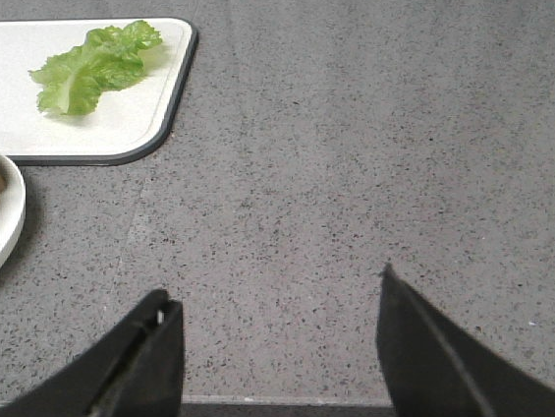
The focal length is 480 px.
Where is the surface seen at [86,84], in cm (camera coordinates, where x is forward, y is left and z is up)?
(45.6, 18.2, 11.8)

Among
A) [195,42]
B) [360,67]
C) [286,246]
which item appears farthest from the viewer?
[195,42]

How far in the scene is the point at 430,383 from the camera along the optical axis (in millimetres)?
84

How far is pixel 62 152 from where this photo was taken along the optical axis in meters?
0.408

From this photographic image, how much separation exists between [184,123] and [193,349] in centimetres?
22.0

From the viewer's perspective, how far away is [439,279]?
1.044 ft

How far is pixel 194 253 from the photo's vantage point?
13.42 inches

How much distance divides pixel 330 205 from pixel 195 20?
1.084 ft

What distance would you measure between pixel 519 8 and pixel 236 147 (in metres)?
0.380

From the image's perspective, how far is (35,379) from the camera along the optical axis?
0.937ft

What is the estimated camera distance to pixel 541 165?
382mm

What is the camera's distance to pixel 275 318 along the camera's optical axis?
1.001ft

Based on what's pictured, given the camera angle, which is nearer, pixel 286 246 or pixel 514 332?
pixel 514 332

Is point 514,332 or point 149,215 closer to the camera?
point 514,332

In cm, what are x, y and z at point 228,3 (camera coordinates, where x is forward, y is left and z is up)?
(59.3, 6.1, 25.5)

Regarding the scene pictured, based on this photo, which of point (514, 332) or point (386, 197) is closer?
point (514, 332)

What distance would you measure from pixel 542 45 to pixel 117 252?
1.498 ft

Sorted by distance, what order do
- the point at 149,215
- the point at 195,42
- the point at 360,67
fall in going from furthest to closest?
the point at 195,42, the point at 360,67, the point at 149,215

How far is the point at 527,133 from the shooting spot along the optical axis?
16.06 inches

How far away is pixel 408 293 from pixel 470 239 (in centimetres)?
25.6

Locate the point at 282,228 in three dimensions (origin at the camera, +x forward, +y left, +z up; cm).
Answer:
(35.1, -0.4, -1.5)

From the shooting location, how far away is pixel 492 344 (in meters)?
0.288

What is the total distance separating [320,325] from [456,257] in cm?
10.5
